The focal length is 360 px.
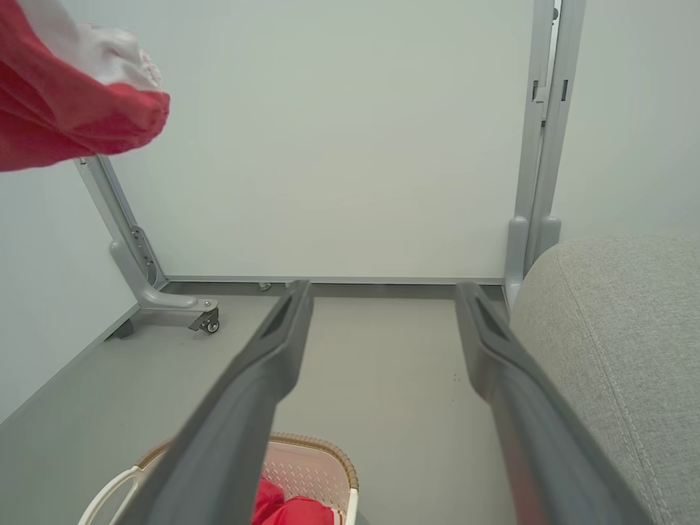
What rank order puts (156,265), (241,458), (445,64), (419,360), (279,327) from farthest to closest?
1. (156,265)
2. (419,360)
3. (445,64)
4. (279,327)
5. (241,458)

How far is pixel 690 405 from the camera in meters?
0.22

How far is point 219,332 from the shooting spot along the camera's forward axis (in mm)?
932

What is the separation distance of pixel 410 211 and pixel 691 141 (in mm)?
537

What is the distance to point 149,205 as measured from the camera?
94.2 cm

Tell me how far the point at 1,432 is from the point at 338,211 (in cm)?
75.5

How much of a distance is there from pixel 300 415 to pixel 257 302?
42.1 cm

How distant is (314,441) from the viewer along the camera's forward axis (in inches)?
17.91

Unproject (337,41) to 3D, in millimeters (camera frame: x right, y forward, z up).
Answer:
(-23, 655, 409)

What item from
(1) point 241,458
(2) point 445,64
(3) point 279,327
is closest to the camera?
(1) point 241,458

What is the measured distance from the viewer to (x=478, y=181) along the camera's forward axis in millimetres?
728

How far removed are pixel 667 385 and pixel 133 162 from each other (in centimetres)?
103.9

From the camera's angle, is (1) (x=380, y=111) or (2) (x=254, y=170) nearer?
(1) (x=380, y=111)

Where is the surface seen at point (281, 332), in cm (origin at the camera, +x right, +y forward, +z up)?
(-1.7, 9.0, -1.7)

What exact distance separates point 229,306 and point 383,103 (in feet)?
2.23

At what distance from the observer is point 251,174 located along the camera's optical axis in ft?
2.73

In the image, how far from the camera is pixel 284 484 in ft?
1.64

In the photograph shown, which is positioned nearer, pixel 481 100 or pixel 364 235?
pixel 481 100

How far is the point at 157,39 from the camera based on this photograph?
2.364ft

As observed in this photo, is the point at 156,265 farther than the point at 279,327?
Yes

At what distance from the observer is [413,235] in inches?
32.41

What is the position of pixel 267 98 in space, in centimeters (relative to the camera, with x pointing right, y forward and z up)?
(-16.7, 73.7, 33.5)

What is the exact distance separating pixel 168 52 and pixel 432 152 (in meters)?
0.57
